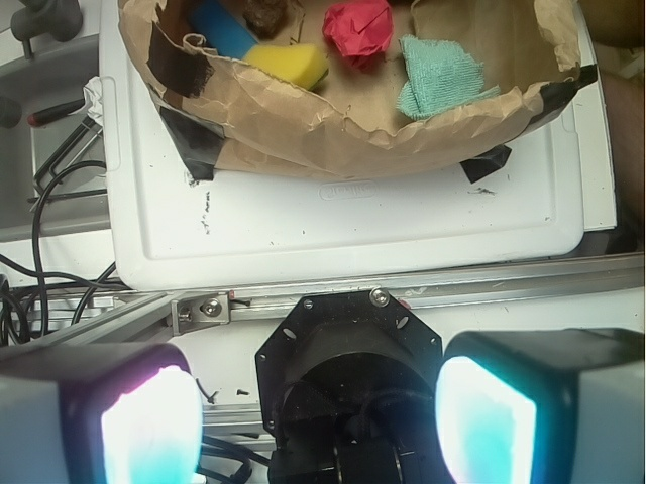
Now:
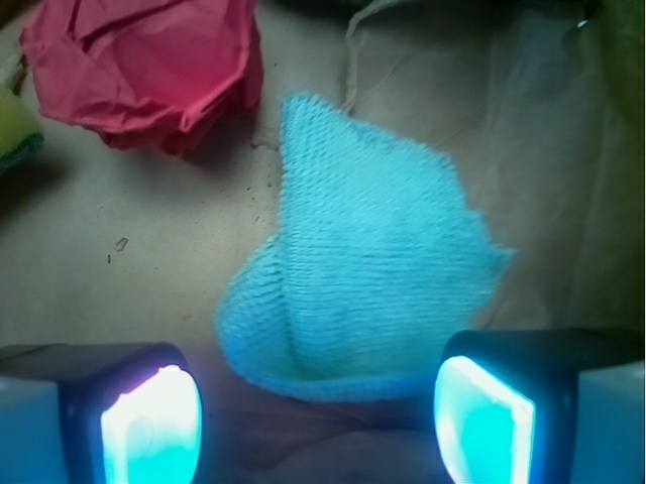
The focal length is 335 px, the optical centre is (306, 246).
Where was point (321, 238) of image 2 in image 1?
[423, 74]
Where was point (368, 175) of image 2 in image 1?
[432, 53]
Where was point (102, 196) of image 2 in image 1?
[338, 92]
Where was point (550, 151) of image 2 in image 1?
[498, 30]
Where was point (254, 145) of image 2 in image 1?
[385, 61]
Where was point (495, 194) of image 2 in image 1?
[482, 53]
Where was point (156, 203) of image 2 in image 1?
[357, 90]
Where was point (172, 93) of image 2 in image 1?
[377, 43]
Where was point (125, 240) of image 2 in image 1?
[350, 105]
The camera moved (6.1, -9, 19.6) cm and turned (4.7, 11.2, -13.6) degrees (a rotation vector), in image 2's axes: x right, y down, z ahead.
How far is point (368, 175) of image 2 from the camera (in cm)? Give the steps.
Same point in image 1: (432, 53)
Lens distortion: too large to triangulate
Depth ≈ 8.0 cm
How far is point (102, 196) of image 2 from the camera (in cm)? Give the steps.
Same point in image 1: (338, 92)
Lens distortion: too large to triangulate
Depth ≈ 9.8 cm
